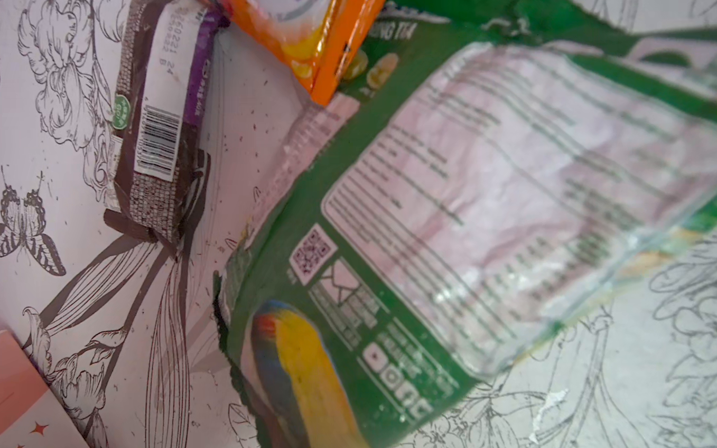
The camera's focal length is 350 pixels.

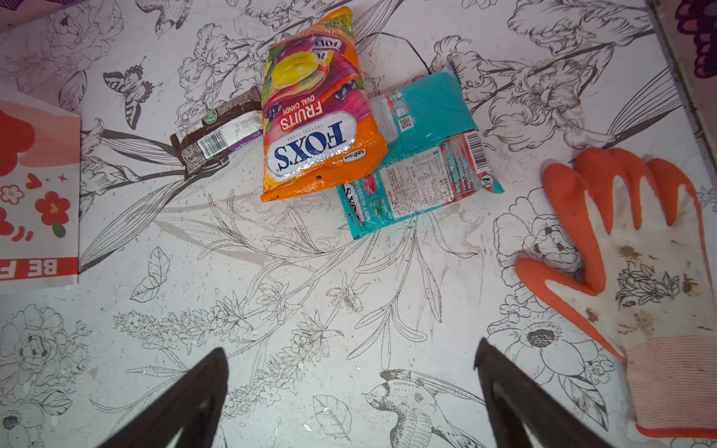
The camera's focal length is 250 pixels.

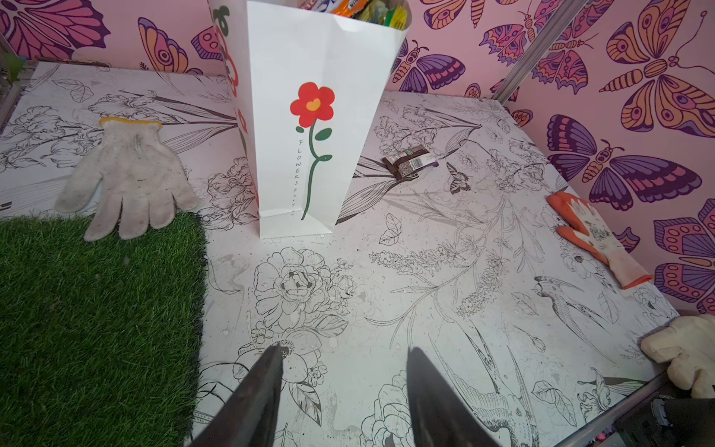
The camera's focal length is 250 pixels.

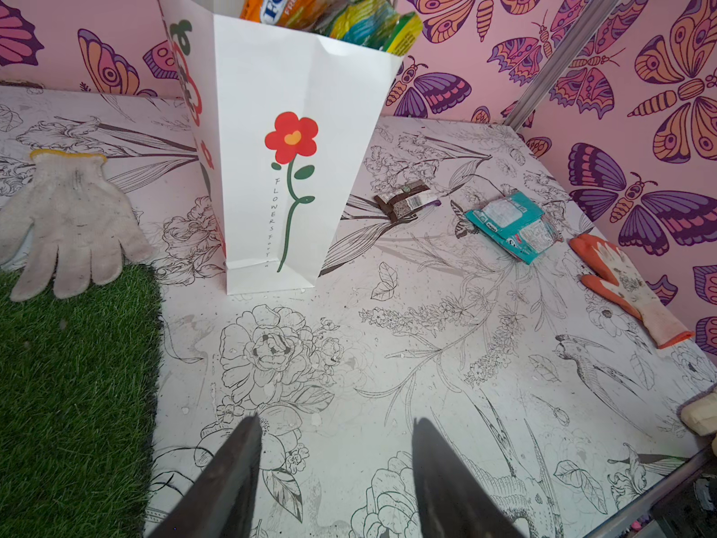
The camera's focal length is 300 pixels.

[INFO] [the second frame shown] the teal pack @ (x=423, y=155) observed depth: 23.5 cm
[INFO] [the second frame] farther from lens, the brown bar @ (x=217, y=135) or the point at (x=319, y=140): the brown bar @ (x=217, y=135)
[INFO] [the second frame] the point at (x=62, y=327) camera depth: 31.2 cm
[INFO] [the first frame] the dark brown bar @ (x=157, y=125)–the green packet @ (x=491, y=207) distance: 16.3 cm
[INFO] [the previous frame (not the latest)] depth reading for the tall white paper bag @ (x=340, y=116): 23.3 cm
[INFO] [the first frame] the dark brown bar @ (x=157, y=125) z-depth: 16.9 cm
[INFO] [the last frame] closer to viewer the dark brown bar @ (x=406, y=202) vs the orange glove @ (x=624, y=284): the dark brown bar
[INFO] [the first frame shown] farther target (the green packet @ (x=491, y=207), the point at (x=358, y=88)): the point at (x=358, y=88)
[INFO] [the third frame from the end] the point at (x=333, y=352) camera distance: 25.8 cm
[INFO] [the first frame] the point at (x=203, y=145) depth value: 18.4 cm
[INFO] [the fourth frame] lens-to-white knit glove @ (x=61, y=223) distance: 31.4 cm
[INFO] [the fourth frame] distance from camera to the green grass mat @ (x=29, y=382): 24.0 cm
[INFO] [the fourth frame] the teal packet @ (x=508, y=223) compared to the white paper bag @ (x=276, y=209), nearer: the white paper bag
